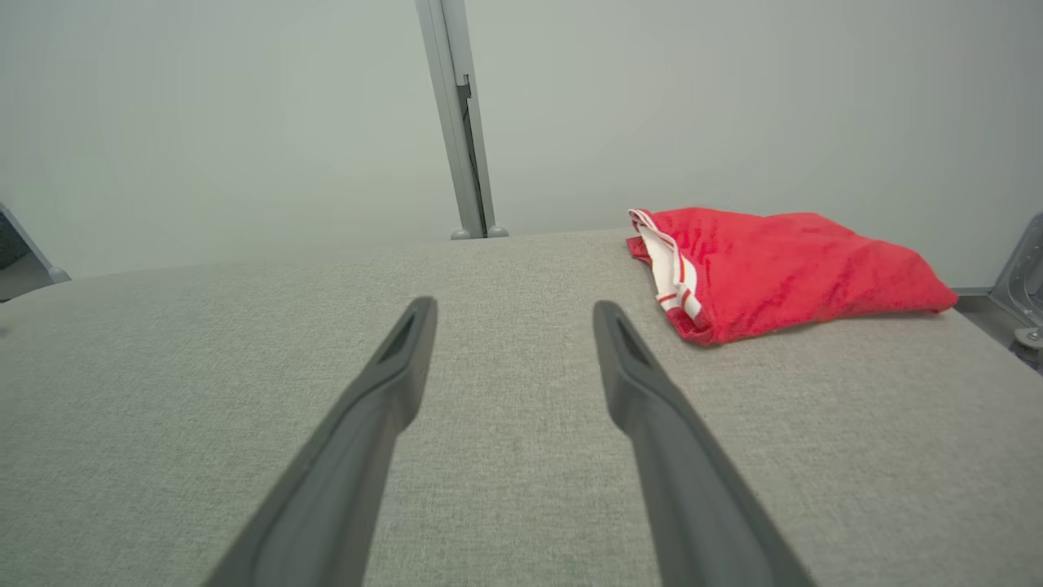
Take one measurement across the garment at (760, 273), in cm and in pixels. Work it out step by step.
True size ≈ 20.2 cm
Opposite edges: (654, 277), (931, 269)
Size in the image = √((931 - 654)² + (277 - 269)²) = 277 px
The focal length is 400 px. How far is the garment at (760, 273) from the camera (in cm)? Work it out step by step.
Depth = focal length · true size / size in the image = 400 · 20.2 / 277 = 29.2 cm
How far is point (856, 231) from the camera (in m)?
0.688
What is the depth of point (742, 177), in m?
0.655
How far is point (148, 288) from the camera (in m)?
0.440
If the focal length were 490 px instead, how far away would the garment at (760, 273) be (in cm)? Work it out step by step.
Depth = focal length · true size / size in the image = 490 · 20.2 / 277 = 35.7 cm
